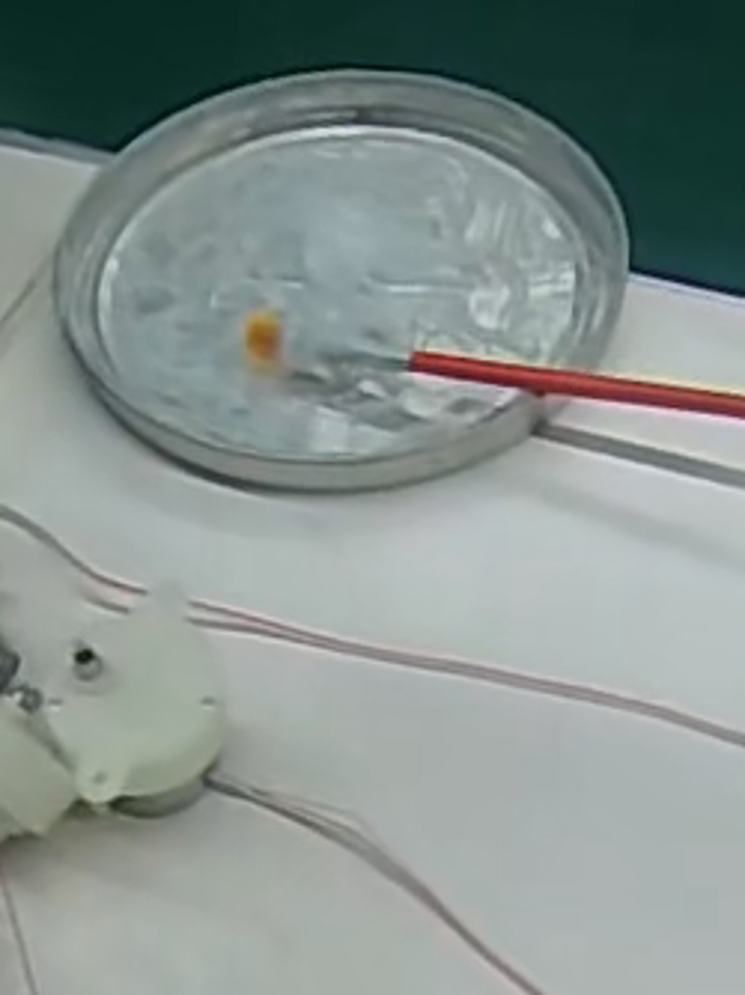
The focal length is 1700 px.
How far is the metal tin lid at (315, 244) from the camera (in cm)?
40.6
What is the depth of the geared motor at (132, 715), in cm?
31.0
